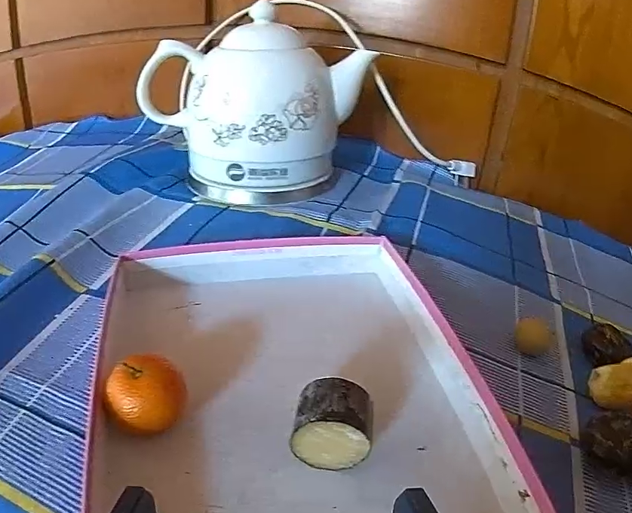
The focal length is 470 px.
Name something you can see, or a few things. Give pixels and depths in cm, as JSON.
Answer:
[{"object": "small orange tangerine", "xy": [145, 402], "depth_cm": 18.8}, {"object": "white ceramic electric kettle", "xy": [265, 104], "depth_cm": 40.1}]

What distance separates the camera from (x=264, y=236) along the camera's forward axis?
385mm

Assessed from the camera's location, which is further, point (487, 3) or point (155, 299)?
point (487, 3)

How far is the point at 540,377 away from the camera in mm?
280

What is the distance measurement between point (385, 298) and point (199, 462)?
0.174 metres

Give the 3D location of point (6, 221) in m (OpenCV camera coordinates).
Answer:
(-0.284, -0.049, 0.365)

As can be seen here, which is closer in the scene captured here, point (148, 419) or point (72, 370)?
point (148, 419)

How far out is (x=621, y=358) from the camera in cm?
28.6

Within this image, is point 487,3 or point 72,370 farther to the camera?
point 487,3

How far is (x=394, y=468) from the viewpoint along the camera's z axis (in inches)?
8.00

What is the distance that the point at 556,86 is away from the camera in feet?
1.628

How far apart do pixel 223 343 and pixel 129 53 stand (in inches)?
22.18

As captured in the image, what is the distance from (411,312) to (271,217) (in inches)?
6.84

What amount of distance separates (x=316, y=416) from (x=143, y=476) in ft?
0.279

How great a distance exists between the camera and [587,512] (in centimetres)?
18.9

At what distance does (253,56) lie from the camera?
1.307 ft

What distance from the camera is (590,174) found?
0.527m

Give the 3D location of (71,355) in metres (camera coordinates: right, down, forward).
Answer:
(-0.149, 0.055, 0.250)
